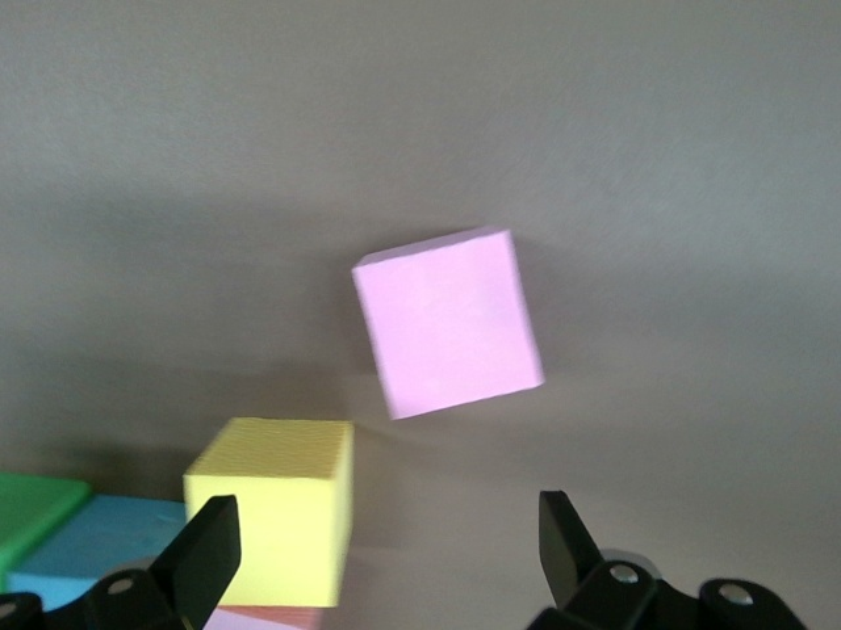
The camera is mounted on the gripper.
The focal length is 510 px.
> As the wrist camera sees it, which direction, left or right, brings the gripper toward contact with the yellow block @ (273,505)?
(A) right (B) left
B
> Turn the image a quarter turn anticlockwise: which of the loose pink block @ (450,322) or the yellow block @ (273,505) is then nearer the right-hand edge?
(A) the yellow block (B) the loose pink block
A
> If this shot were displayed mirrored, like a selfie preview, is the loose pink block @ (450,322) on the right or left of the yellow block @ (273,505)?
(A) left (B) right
A
